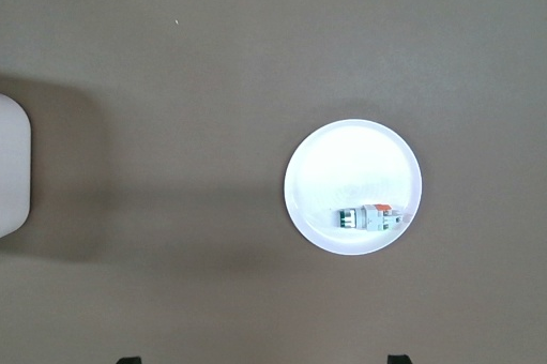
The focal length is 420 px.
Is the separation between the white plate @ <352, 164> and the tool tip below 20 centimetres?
nope
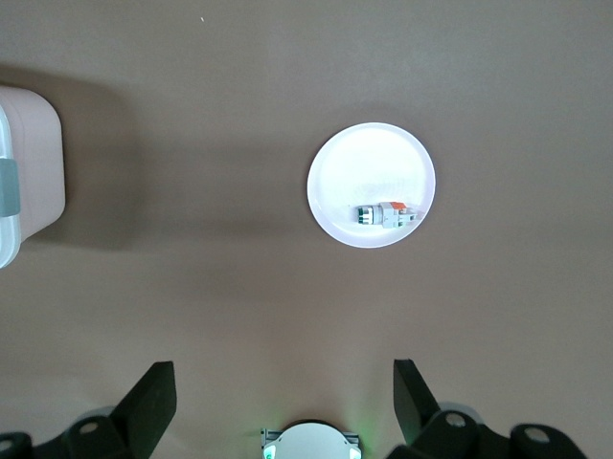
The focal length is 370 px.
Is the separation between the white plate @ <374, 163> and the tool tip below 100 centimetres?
yep
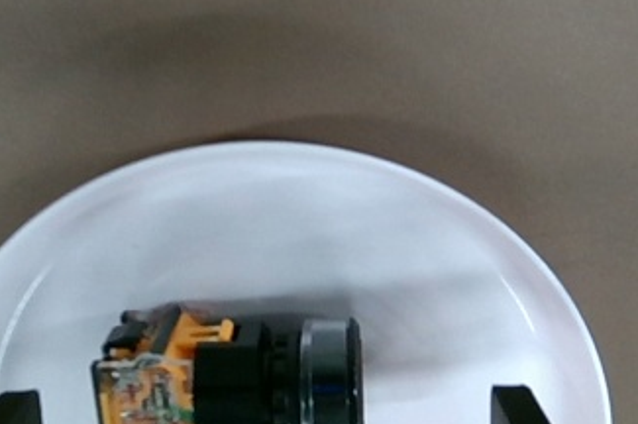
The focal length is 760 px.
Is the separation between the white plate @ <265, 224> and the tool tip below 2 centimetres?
nope
